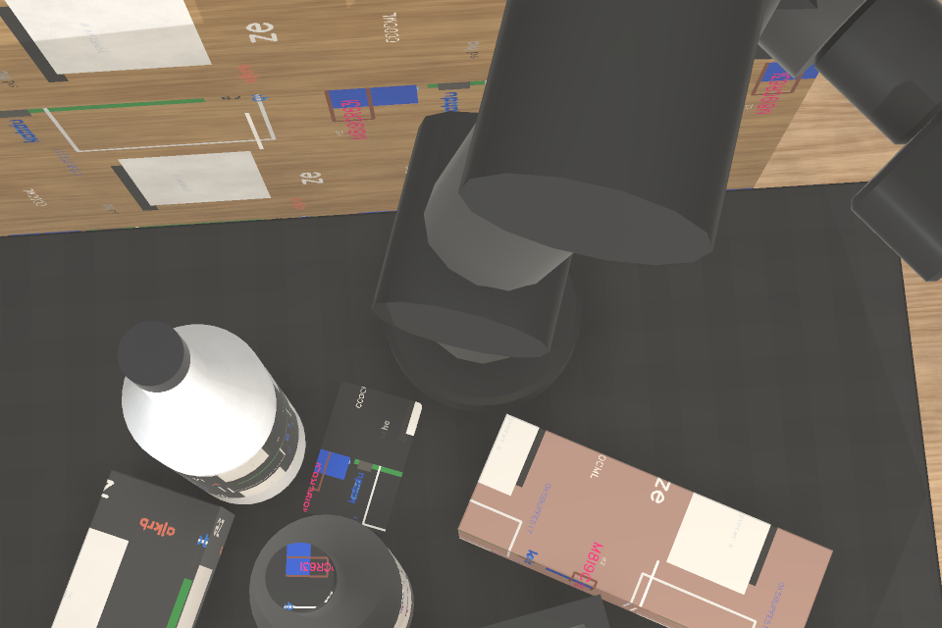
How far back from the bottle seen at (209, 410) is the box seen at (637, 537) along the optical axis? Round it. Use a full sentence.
The depth of the box seen at (637, 537) exceeds that of the bottle seen at (209, 410) by 14 cm.
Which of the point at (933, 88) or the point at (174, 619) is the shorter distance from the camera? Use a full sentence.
Between the point at (933, 88) and the point at (174, 619), the one that comes first in depth is the point at (933, 88).
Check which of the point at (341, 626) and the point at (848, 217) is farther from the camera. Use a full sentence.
Between the point at (848, 217) and the point at (341, 626), the one that lies farther from the camera is the point at (848, 217).
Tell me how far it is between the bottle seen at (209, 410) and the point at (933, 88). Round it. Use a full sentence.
Taking depth into account, the bottle seen at (209, 410) and the point at (933, 88) are 37 cm apart.
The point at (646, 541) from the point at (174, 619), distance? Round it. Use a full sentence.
A straight line from the point at (646, 541) to the point at (174, 619) would be 28 cm long.
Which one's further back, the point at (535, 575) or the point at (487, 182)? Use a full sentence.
Of the point at (535, 575) and the point at (487, 182), the camera is farther from the point at (535, 575).
